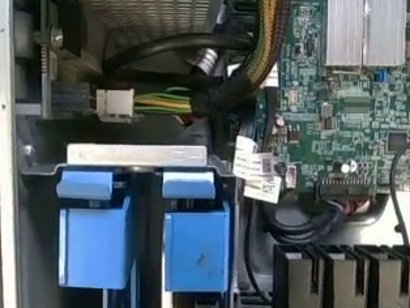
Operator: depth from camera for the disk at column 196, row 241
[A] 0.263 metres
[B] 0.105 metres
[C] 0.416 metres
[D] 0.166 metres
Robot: [D] 0.166 metres
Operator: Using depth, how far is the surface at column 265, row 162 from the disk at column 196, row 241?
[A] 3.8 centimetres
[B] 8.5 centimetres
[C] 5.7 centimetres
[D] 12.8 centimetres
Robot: [B] 8.5 centimetres
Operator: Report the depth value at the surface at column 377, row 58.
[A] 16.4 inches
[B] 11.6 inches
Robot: [B] 11.6 inches
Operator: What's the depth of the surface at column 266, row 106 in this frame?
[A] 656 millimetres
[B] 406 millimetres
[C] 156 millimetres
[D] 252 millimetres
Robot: [D] 252 millimetres
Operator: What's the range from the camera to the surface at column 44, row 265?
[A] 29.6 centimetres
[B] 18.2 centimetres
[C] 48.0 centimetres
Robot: [B] 18.2 centimetres
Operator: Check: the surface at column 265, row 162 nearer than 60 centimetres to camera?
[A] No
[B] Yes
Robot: [B] Yes
